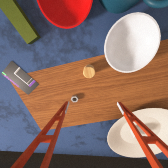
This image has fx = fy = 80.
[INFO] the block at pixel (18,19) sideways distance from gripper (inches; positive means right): -5.6
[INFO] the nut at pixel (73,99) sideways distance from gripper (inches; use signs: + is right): -1.9
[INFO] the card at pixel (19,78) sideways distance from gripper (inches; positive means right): -7.5
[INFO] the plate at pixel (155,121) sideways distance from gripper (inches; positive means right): +8.7
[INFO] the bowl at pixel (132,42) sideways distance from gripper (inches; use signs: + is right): +3.6
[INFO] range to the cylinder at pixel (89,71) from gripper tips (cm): 8.9
